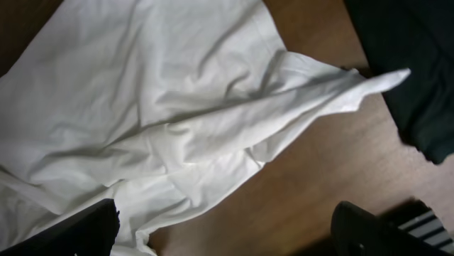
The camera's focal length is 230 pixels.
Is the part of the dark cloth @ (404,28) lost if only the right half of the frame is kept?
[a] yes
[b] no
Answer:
b
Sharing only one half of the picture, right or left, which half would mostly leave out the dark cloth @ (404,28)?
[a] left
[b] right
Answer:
a
